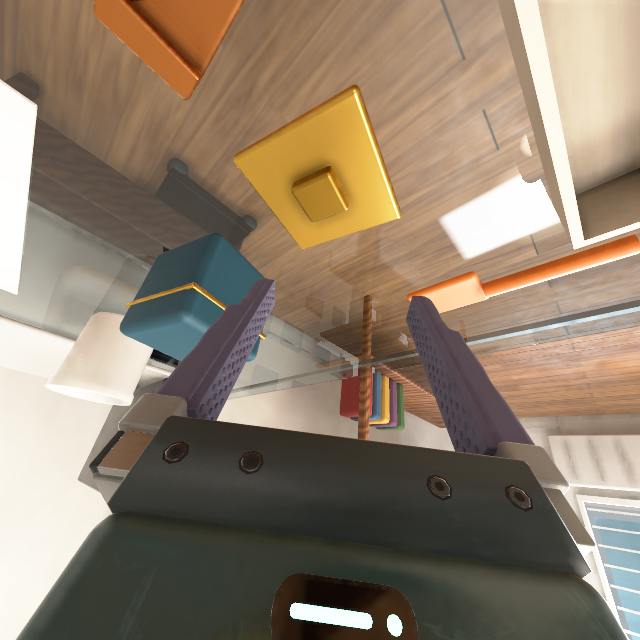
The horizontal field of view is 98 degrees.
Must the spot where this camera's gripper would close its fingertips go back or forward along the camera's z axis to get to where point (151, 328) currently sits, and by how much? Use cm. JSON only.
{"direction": "forward", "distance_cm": 4.5}

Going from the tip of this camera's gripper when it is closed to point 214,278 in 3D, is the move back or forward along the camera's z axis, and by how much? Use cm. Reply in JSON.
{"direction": "forward", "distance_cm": 5.4}

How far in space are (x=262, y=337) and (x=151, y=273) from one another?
0.115 meters

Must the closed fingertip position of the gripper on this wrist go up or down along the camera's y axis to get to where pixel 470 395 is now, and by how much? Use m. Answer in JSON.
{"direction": "down", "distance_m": 0.037}

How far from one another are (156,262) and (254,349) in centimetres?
12.3

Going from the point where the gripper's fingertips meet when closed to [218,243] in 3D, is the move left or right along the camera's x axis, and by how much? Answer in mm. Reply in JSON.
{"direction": "left", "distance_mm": 98}

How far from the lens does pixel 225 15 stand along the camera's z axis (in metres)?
0.122

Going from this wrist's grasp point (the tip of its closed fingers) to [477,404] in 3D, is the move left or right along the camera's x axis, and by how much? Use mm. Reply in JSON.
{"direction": "right", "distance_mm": 37}

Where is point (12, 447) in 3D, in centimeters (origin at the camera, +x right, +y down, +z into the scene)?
(-102.5, 42.5, 92.4)

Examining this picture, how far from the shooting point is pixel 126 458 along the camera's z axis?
6.2 centimetres

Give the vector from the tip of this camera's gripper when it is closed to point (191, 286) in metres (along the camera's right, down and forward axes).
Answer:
(-0.107, -0.012, 0.035)

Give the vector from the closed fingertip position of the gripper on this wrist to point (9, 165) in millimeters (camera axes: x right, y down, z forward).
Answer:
(-240, -101, 36)

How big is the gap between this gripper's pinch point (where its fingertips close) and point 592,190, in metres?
0.165

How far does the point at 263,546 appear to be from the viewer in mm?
43

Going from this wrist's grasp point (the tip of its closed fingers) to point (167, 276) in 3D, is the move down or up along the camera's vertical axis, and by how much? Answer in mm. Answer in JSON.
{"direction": "up", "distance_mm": 24}

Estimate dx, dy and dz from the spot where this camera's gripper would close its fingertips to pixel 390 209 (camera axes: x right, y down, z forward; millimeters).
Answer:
(36, -65, 25)

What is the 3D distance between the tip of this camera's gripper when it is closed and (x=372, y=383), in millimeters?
1327

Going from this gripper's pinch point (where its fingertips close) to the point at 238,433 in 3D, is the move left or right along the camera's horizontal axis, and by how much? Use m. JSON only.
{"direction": "left", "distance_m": 0.031}

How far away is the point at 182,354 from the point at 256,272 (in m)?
0.102

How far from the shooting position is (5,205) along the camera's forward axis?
23.8 centimetres
